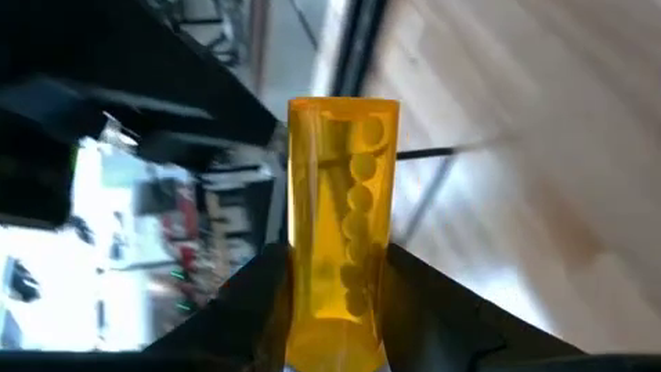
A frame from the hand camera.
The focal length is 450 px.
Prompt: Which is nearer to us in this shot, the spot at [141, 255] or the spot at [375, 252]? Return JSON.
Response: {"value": "spot at [375, 252]"}

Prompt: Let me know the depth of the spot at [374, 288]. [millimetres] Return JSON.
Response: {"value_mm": 96}

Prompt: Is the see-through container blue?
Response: No, it's orange.

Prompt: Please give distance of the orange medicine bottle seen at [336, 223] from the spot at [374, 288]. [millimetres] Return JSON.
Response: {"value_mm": 16}

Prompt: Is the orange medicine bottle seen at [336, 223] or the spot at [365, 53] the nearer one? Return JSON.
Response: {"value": "orange medicine bottle seen at [336, 223]"}

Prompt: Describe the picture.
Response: A see-through orange container with a column of round shapes inside is held up close to the camera between dark gripper parts, with a blurry room and a light wood surface behind it.

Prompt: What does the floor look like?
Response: It looks like light wood.

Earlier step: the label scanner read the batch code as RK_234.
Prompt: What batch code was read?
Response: The batch code was RK_234.

